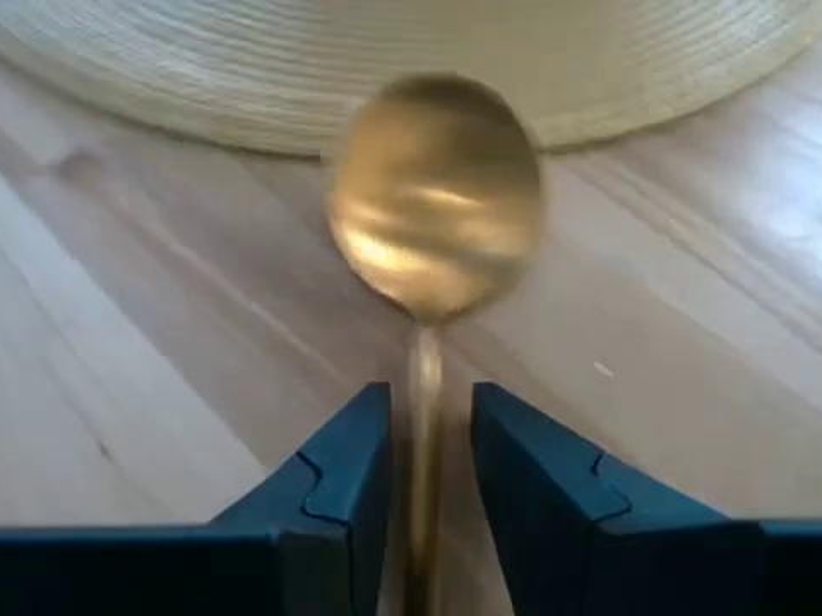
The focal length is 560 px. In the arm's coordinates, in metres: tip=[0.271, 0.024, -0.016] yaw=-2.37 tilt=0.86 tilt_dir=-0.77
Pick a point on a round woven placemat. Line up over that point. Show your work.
Round woven placemat: pixel (247, 74)
Where the gripper would land: (438, 405)
Error right in the image ≈ -0.050 m
Error up in the image ≈ 0.098 m
Image right, in the arm's axes = (cos(yaw), sin(yaw)) = (cos(-2.37), sin(-2.37)) = (-0.717, -0.697)
Image up, in the arm's axes = (-sin(yaw), cos(yaw)) = (0.697, -0.717)
Move = error right × image right + error up × image up = -0.050 × (-0.717, -0.697) + 0.098 × (0.697, -0.717) = (0.104, -0.035) m
Goal = tip + move = (0.271, 0.024) + (0.104, -0.035) = (0.375, -0.011) m
Distance to move = √(0.104² + (-0.035)²) = 0.110 m
Lined up to begin with (within 0.02 m)? 0.110 ≥ 0.02, so no
